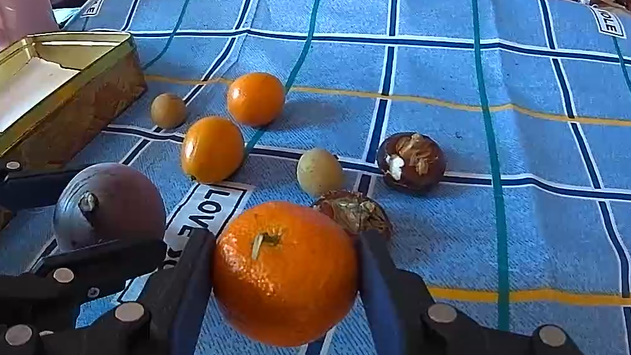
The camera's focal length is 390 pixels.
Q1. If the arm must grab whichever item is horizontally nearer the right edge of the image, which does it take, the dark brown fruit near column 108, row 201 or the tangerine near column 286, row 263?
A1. The tangerine.

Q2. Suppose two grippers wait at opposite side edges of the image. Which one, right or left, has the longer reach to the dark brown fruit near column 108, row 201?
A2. Right.

